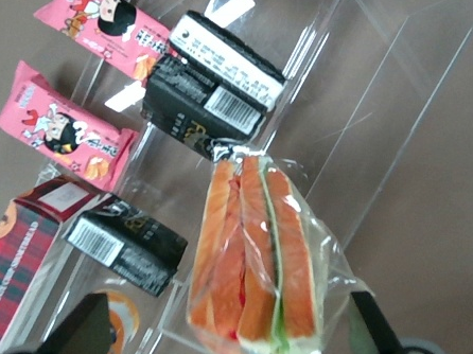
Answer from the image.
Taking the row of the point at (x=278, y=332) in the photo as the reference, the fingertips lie above it.
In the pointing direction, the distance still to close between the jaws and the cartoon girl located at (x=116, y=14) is 18 cm.
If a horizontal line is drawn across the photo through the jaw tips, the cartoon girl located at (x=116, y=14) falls above it.
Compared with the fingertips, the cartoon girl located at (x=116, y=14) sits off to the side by 10 cm left.
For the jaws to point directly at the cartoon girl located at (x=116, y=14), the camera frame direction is up.
